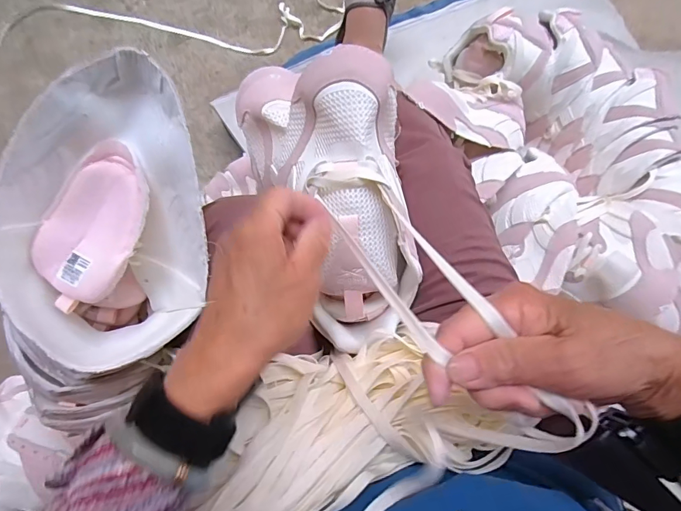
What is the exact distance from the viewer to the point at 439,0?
2.719ft

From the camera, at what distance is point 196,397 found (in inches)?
7.88

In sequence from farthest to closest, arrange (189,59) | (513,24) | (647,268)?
1. (189,59)
2. (513,24)
3. (647,268)

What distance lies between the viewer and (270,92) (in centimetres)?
40.2

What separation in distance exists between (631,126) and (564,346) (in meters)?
0.542

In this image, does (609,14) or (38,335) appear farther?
(609,14)

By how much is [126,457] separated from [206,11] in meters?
0.855

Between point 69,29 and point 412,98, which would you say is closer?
point 412,98

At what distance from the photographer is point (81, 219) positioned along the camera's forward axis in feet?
1.100

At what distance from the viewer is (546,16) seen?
0.654 meters

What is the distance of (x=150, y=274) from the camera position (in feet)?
1.207

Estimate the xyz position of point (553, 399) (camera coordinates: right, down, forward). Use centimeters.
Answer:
(10.9, 7.4, 22.2)

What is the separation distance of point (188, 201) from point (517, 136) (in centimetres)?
49.1

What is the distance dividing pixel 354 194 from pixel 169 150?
142mm

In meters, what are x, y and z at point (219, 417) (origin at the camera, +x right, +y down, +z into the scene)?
(-0.065, 0.087, 0.217)

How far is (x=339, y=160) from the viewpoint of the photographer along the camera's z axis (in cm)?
33.8

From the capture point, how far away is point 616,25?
838mm

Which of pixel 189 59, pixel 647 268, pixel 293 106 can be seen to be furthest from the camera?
pixel 189 59

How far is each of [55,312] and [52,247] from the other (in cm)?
5.4

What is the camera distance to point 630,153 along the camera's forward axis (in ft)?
2.065

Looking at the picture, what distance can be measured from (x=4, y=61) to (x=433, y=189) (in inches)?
34.45

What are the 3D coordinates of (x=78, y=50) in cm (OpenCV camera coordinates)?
(-50.7, -39.5, 78.4)
